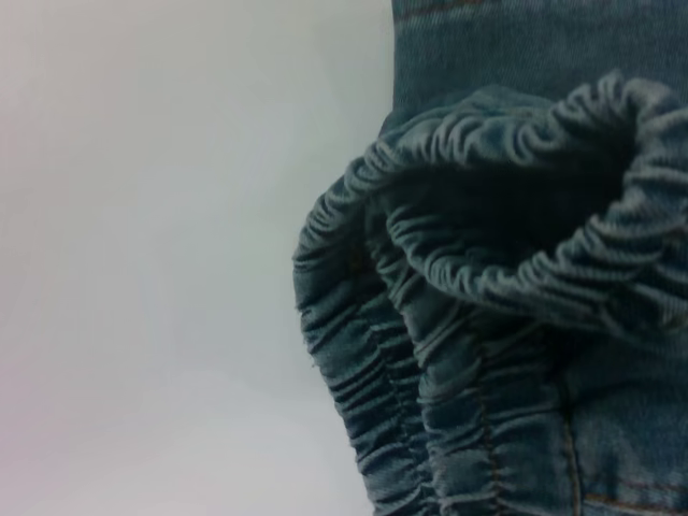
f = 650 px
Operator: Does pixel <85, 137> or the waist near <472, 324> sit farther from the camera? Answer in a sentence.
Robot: Between the waist near <472, 324> and pixel <85, 137>, the one that lies farther from the camera is pixel <85, 137>.
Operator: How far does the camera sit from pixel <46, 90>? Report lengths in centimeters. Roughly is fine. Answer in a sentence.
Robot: Along the camera's viewing axis, pixel <46, 90> is 22 centimeters out.
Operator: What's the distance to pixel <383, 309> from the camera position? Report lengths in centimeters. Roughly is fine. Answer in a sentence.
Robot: Seen from the camera, pixel <383, 309> lies at a depth of 18 centimeters.
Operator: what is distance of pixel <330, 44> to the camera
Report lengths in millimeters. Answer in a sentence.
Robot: The depth of pixel <330, 44> is 229 millimeters.
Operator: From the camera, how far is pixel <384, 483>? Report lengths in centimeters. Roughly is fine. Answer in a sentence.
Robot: Pixel <384, 483> has a depth from the camera of 19 centimeters.
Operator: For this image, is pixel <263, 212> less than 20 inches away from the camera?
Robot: Yes
